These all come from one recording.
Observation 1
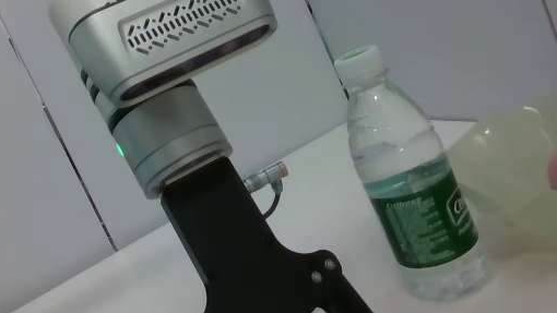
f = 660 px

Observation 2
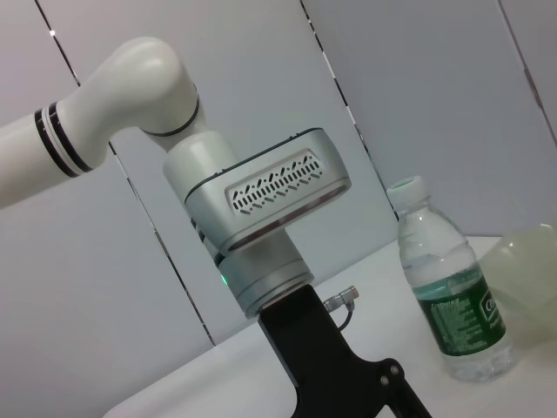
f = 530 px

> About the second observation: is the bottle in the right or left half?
Right.
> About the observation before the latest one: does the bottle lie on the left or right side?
Right.
